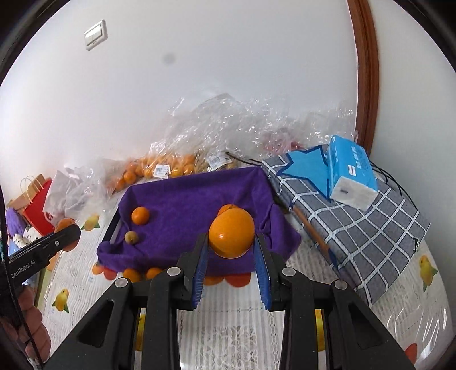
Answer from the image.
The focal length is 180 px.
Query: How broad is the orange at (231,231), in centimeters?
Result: It measures about 3.2 centimeters.
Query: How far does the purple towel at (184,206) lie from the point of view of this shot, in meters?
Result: Looks like 0.357 meters.
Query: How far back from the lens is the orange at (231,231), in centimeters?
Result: 11.3 centimeters from the camera.
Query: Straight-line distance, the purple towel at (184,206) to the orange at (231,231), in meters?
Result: ~0.262 meters
